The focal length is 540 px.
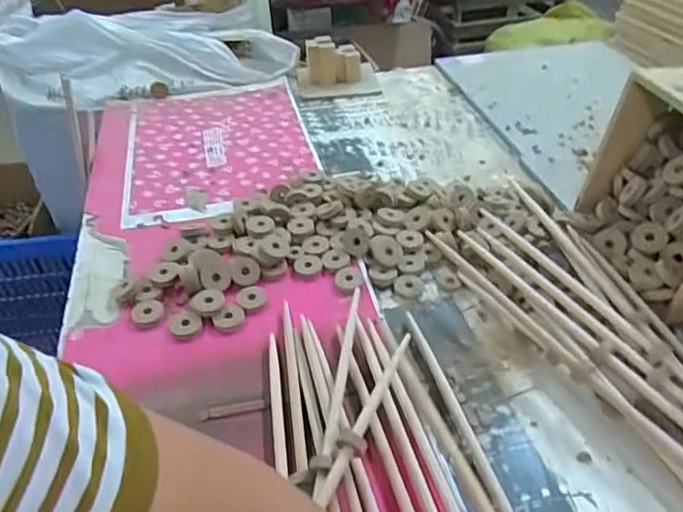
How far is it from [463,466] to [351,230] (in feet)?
1.06

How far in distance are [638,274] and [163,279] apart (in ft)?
1.75

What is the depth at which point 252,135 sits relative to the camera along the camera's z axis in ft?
3.04

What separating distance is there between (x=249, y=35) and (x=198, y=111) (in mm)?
225

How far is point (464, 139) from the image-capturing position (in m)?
0.89

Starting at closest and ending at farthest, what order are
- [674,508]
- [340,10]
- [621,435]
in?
1. [674,508]
2. [621,435]
3. [340,10]

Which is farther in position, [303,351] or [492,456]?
[303,351]

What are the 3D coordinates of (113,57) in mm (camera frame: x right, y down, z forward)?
(-450, -392, 1063)

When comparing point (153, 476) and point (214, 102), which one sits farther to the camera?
point (214, 102)

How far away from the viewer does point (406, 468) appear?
0.45 meters

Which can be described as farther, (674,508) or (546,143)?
(546,143)

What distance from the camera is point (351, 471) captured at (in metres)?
0.44

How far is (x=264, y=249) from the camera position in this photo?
64.6 centimetres

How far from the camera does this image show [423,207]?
73.6 centimetres

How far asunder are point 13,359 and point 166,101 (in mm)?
889

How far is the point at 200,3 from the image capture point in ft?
3.86

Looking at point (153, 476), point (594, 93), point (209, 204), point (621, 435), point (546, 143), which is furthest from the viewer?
point (594, 93)

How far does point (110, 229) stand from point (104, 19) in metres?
0.60

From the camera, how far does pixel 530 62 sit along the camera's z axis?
3.548 feet

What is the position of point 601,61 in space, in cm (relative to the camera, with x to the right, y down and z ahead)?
(49.3, -36.9, 102.0)

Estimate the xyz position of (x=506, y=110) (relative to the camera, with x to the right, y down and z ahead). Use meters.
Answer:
(0.289, -0.255, 0.942)

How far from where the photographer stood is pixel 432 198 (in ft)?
2.43

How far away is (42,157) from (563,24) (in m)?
1.93
